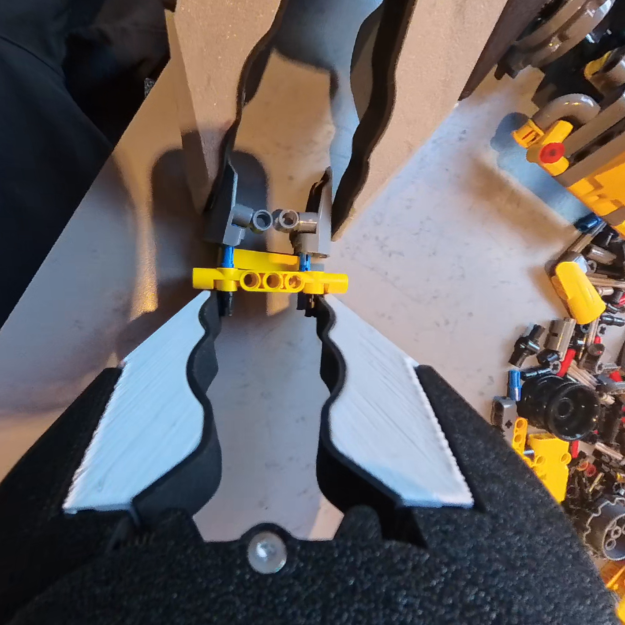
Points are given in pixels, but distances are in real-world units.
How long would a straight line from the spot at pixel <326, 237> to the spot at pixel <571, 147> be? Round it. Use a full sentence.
Taking depth into account, the spot at pixel <326, 237> and the spot at pixel <571, 147> are 4 inches apart.
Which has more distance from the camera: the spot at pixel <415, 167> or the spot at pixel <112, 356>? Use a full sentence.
Of the spot at pixel <112, 356> and the spot at pixel <415, 167>, the one sitting further away is the spot at pixel <415, 167>.
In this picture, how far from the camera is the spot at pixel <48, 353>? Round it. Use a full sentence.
The spot at pixel <48, 353> lies at roughly 5 inches from the camera.
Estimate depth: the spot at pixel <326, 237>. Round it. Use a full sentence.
The depth of the spot at pixel <326, 237> is 6 inches.
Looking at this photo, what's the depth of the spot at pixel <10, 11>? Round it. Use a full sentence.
In this image, the depth of the spot at pixel <10, 11> is roughly 8 inches.
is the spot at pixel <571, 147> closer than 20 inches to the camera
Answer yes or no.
Yes
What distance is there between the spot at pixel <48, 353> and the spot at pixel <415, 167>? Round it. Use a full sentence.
The real-world distance between the spot at pixel <48, 353> and the spot at pixel <415, 167> is approximately 7 inches.
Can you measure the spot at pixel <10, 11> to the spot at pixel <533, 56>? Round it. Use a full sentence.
The direct distance between the spot at pixel <10, 11> and the spot at pixel <533, 56> works out to 11 inches.
